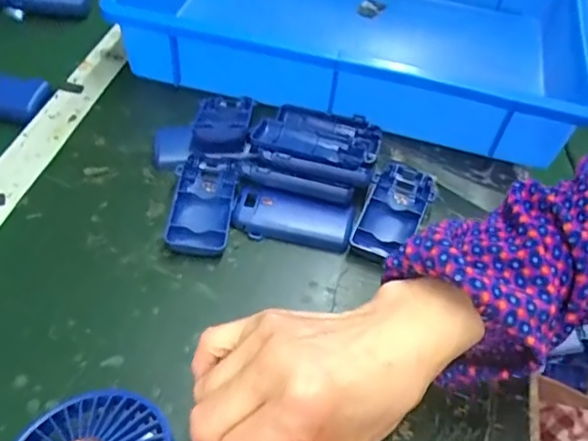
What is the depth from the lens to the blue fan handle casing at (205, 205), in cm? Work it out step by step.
Edges: (210, 160), (189, 254)
Physical size parallel to the image plane ~ 7.6 cm
Size in pixels = sqrt((210 - 189)**2 + (254 - 160)**2) = 96 px
Focal length ~ 550 px
Depth = focal length * physical size / size in pixels = 550 * 7.6 / 96 = 43.5 cm
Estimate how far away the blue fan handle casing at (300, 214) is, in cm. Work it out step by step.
Edges: (234, 207), (351, 230)
Physical size parallel to the image plane ~ 9.4 cm
Size in pixels = sqrt((351 - 234)**2 + (230 - 207)**2) = 119 px
Depth = focal length * physical size / size in pixels = 550 * 9.4 / 119 = 43.4 cm
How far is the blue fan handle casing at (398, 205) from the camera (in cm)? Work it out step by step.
Edges: (414, 168), (377, 259)
Physical size parallel to the image plane ~ 8.1 cm
Size in pixels = sqrt((414 - 377)**2 + (259 - 168)**2) = 98 px
Depth = focal length * physical size / size in pixels = 550 * 8.1 / 98 = 45.5 cm
